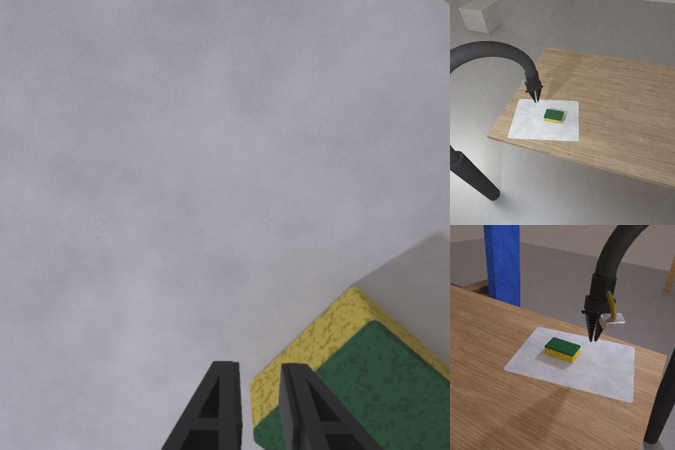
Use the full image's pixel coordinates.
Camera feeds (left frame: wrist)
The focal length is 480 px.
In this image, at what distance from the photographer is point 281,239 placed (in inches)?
7.84

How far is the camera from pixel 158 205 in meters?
0.194

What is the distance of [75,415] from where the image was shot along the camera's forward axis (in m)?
0.225

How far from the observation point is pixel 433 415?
0.604ft

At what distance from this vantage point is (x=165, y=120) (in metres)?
0.184

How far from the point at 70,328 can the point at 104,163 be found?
0.076 m

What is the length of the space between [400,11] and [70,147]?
132 mm

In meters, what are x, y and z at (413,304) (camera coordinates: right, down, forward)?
(0.082, 0.035, 0.209)

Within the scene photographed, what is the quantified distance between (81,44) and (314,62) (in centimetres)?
8.6

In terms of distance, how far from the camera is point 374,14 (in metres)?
0.173

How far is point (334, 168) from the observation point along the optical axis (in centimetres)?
19.0

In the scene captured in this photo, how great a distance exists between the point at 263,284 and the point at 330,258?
0.030 meters

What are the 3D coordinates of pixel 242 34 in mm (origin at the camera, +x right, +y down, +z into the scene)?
(6, -69, 175)

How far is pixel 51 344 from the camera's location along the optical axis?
0.213 metres
